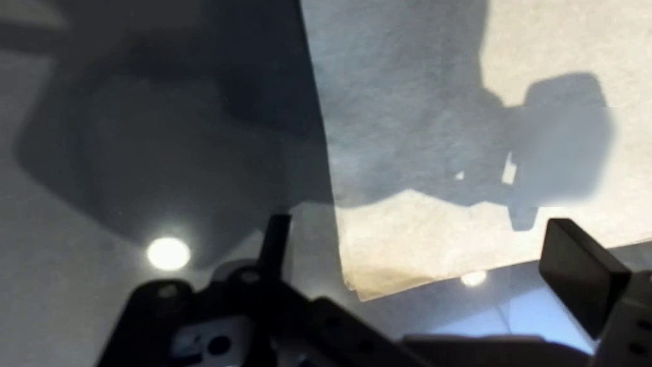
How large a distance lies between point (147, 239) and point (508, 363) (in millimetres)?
129

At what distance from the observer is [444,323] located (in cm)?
20.7

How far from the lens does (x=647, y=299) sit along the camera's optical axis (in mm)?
106

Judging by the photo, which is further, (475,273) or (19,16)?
(475,273)

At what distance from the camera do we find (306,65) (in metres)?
0.144

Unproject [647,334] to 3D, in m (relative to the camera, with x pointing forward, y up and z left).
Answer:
(0.088, -0.029, -0.061)

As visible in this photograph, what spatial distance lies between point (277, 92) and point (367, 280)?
8.6 cm

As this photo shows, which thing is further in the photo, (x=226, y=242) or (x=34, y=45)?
(x=226, y=242)

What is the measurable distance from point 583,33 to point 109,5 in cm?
14.2

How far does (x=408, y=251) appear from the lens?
184 mm

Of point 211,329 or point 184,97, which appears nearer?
point 211,329

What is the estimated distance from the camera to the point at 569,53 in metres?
0.150

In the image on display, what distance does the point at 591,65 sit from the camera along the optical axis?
15.2cm

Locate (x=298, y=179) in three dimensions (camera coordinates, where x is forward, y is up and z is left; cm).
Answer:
(16.4, 0.1, 1.0)

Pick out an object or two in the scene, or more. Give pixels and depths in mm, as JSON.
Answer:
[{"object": "napkin", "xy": [645, 37], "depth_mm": 149}]

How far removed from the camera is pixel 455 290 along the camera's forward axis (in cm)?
19.7

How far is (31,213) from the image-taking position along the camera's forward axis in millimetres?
160

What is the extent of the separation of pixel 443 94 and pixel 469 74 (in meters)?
0.010
